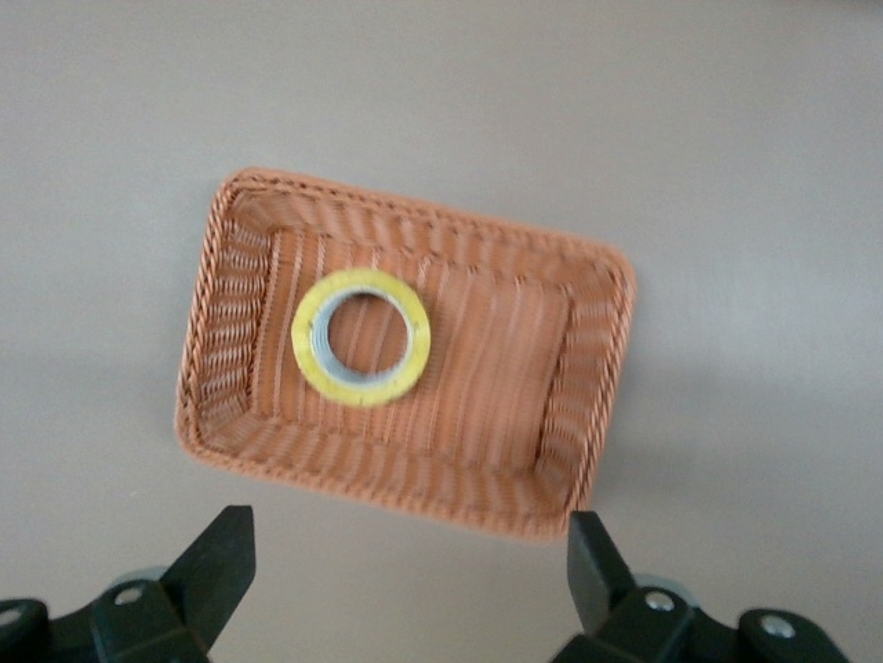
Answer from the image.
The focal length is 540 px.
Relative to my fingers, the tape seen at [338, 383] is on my left.
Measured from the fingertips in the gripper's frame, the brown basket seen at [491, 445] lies 5.2 centimeters to the right, 6.4 centimeters down and 32.0 centimeters forward.
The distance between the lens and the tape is 43.3 centimeters.
